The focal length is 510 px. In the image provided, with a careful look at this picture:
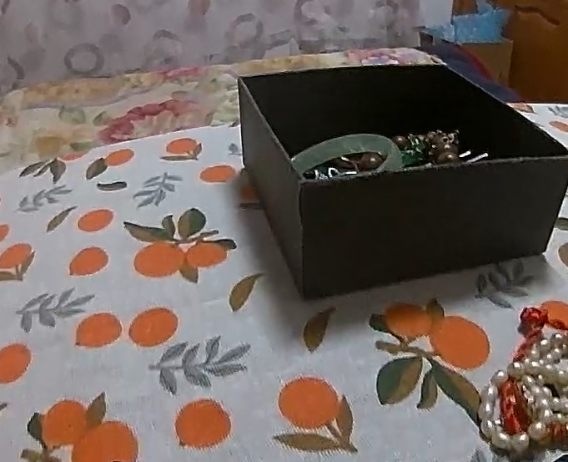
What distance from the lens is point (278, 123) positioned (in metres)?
0.291

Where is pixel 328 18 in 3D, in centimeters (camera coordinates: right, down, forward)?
(16.3, -90.7, 205.1)

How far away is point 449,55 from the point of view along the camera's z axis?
1.433m

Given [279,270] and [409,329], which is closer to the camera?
[409,329]

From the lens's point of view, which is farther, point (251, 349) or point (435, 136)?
point (435, 136)

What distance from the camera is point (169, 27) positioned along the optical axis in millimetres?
1924

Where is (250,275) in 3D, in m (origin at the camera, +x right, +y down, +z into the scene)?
(-0.015, 0.019, 0.226)

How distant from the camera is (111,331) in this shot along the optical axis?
20.2 centimetres

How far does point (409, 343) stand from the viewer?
0.190 metres

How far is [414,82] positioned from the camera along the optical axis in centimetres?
29.8

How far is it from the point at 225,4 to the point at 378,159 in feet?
6.272

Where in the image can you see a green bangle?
[347, 150]

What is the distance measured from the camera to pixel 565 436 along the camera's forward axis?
14.6cm

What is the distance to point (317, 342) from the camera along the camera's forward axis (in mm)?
192

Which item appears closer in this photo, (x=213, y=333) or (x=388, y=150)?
(x=213, y=333)

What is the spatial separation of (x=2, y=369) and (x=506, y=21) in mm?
2086

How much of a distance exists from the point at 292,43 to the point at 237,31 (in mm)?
239

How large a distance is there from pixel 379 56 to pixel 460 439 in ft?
4.619
